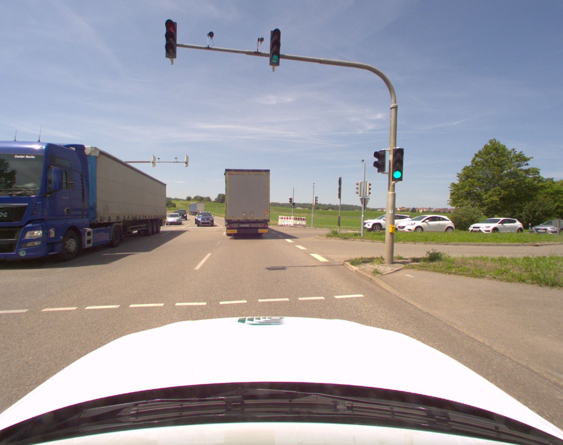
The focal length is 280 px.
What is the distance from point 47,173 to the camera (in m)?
8.02

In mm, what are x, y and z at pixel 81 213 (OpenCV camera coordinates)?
(-6998, -292, 9295)

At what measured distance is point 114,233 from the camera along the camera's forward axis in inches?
477

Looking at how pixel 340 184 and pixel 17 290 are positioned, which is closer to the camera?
pixel 17 290

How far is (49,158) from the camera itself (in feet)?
26.2

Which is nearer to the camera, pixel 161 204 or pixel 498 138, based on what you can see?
pixel 161 204

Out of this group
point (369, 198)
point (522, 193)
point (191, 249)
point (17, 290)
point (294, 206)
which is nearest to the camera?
point (17, 290)

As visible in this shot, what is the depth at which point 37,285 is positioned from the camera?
18.7ft

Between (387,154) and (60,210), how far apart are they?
9.78 meters

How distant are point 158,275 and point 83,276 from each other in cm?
184

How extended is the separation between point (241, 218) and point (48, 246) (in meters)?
9.05

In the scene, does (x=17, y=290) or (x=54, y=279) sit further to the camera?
(x=54, y=279)

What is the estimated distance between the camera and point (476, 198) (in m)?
36.8

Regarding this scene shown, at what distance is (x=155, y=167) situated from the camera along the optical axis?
21.9 metres

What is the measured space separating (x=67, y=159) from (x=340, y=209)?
45.2ft

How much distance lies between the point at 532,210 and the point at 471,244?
136ft

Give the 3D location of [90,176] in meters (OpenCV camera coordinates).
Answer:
(-7.20, -1.71, 10.00)

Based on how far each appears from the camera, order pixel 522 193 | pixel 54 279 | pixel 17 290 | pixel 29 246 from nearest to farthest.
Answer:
pixel 17 290
pixel 54 279
pixel 29 246
pixel 522 193

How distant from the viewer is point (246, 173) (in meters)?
15.6

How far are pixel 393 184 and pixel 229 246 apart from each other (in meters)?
7.80

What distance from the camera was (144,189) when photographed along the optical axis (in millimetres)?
16726

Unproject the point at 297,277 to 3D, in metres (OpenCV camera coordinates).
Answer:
(0.33, 1.27, 6.83)

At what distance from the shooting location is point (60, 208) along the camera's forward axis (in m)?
8.11
